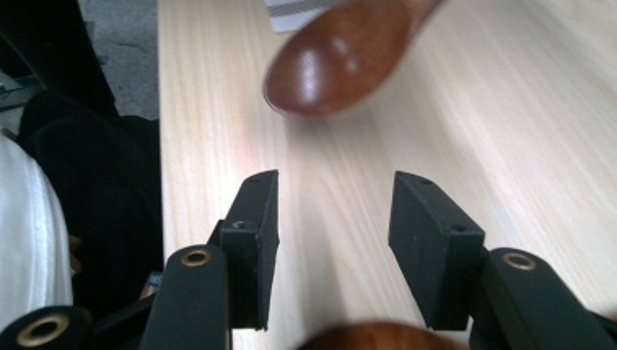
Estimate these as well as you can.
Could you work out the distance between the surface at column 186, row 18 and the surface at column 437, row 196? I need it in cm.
roughly 19.9 cm

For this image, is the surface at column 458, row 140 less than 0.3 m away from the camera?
yes

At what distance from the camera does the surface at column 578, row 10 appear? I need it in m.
roughly 0.202 m

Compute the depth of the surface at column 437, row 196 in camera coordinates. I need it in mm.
roughly 86 mm

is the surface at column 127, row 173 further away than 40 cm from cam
no

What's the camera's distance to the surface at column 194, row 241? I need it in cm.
roughly 14.9 cm

